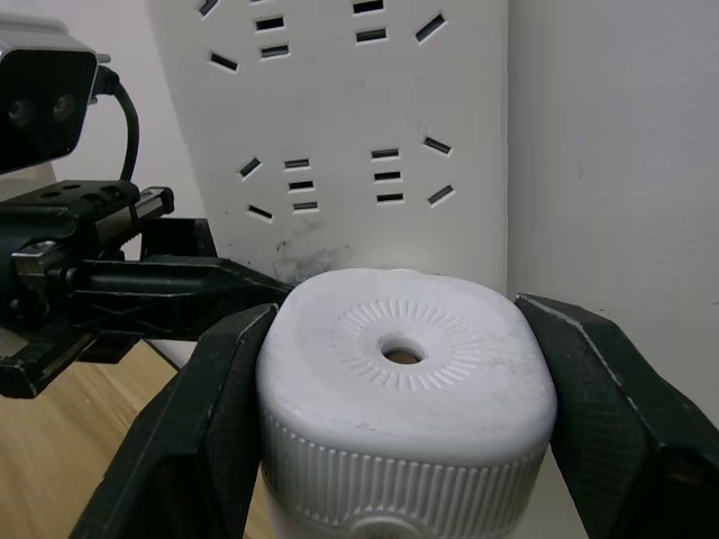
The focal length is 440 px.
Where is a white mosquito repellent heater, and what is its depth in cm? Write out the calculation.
Pixel: (406, 381)
Opposite edges: (260, 403), (556, 403)
Span in the image = 556 - 260 = 296 px
True span ≈ 5.1 cm
Distance = focal length · true span / span in the image = 440 · 5.1 / 296 = 7.6 cm
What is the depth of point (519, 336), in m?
0.09
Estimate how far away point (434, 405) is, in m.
0.07
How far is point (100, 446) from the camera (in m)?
0.40
